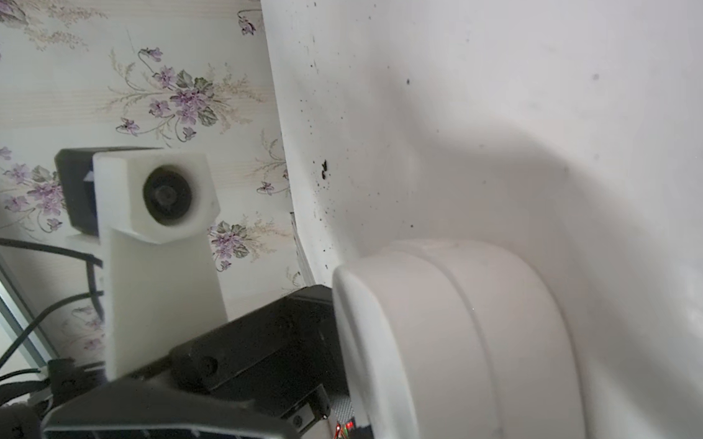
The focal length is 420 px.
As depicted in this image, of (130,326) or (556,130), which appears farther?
(130,326)

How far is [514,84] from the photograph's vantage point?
0.086 m

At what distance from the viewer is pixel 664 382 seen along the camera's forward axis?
0.059 metres

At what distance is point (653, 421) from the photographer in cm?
6.2

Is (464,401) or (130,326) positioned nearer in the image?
(464,401)

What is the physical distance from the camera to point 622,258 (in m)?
0.065

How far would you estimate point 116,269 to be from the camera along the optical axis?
0.574 feet

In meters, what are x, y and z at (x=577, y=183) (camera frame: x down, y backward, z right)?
(-0.007, -0.072, 0.042)

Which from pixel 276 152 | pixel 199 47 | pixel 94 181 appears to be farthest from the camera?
pixel 276 152

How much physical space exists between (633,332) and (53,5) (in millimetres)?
689

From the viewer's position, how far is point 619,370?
69 millimetres

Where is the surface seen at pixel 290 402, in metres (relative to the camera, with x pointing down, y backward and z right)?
(0.081, -0.202, -0.027)

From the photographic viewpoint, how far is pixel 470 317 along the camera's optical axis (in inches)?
3.27

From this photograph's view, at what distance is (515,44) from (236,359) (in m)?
0.159

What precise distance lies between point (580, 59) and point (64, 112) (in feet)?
2.296

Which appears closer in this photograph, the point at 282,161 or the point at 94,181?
the point at 94,181

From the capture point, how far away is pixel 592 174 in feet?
0.224

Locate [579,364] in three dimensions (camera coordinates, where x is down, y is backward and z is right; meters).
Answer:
(0.029, -0.080, 0.049)

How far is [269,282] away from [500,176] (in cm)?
75.9

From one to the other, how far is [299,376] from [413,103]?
0.134 metres

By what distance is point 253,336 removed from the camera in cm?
19.7

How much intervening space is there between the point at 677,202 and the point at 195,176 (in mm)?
171

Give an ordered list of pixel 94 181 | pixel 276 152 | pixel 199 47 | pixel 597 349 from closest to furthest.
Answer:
pixel 597 349, pixel 94 181, pixel 199 47, pixel 276 152
